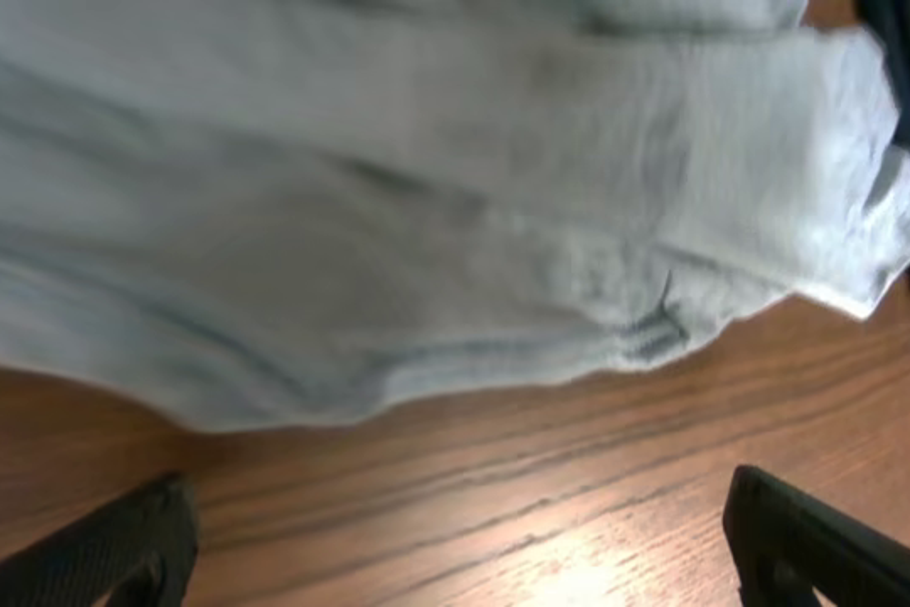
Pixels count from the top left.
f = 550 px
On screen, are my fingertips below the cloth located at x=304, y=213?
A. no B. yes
B
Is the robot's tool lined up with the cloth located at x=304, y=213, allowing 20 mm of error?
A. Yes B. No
B
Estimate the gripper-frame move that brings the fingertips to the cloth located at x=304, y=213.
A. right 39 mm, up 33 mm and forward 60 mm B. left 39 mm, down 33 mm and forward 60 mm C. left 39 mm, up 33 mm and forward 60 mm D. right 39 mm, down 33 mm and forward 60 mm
C
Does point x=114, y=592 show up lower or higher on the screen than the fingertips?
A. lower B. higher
A
